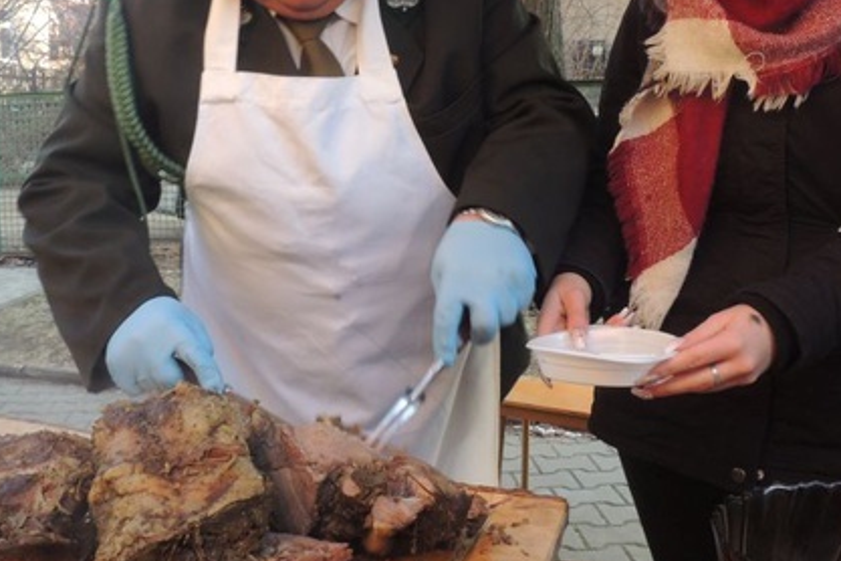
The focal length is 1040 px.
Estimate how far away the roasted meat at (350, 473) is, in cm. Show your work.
Edge pixels: (249, 451), (478, 519)
Real size ≈ 31.5 cm
Apparent size = sqrt((478 - 249)^2 + (519 - 451)^2) = 239 px
Depth = focal length * real size / apparent size = 1040 * 31.5 / 239 = 137.1 cm
